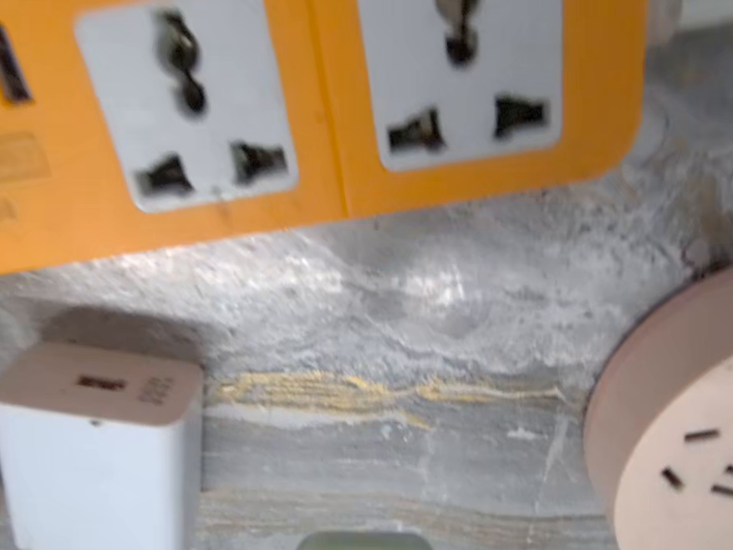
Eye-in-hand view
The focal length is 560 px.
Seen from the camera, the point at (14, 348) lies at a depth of 16.5 centimetres.
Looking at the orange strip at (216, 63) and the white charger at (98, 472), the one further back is the white charger.
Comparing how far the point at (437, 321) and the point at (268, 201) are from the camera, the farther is the point at (437, 321).
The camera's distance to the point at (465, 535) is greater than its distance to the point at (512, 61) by 7.7 centimetres.
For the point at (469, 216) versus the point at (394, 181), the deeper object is the point at (469, 216).
